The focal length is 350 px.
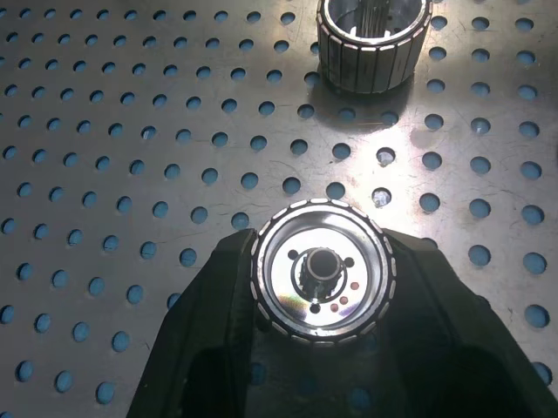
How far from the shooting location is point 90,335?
11.4 centimetres

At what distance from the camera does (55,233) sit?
0.423 ft

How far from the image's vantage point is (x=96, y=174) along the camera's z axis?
5.31 inches

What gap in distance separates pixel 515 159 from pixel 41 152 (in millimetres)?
184

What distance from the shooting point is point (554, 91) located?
4.64 inches

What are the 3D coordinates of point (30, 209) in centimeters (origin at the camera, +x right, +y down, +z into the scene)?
(-9.9, 0.0, 13.4)

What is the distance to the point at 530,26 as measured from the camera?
130mm

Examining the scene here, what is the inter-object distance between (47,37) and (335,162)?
6.16 inches

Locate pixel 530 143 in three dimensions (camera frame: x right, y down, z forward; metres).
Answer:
(0.084, -0.022, 0.112)

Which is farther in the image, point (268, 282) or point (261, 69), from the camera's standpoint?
point (261, 69)

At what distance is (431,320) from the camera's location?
69mm

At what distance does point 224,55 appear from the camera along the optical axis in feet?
0.47

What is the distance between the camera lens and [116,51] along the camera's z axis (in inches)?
6.11

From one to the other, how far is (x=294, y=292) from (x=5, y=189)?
0.13m

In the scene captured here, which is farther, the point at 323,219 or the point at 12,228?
the point at 12,228

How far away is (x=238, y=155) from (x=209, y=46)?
59 millimetres

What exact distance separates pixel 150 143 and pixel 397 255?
0.10 m

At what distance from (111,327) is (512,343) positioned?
0.11m

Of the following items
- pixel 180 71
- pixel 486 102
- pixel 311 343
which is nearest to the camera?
pixel 311 343

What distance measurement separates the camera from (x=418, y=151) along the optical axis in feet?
0.39

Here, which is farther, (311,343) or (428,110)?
(428,110)

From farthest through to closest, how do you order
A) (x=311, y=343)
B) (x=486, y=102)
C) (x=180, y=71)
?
(x=180, y=71) → (x=486, y=102) → (x=311, y=343)

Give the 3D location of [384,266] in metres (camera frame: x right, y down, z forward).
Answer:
(0.028, 0.015, 0.091)
